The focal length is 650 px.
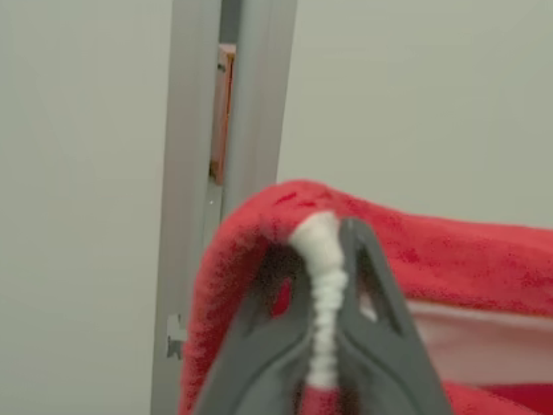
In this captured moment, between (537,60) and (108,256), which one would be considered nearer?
(108,256)

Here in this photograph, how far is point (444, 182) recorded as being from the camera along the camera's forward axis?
52.5 centimetres

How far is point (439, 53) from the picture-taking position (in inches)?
19.22

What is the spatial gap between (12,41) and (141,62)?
7.7 centimetres

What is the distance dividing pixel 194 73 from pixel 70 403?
0.26 m

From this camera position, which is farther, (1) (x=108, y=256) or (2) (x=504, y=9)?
(2) (x=504, y=9)

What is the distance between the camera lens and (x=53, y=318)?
0.45m

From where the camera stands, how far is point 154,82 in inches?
16.71

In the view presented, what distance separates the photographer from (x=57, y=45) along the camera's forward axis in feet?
1.31

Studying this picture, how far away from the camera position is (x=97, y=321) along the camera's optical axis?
0.46 metres

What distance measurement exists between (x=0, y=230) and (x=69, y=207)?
0.04 metres

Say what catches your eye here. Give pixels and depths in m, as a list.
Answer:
- metal partition post (263, 78): 0.450 m

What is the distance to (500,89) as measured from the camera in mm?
516

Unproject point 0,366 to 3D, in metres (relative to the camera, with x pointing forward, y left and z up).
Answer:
(0.448, 0.188, -0.109)

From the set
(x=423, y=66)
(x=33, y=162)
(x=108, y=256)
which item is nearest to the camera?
(x=33, y=162)

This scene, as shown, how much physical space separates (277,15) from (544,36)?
22.9 centimetres

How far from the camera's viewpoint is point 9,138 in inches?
15.95

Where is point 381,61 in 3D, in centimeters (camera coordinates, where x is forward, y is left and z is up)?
(47.3, -7.8, 10.8)
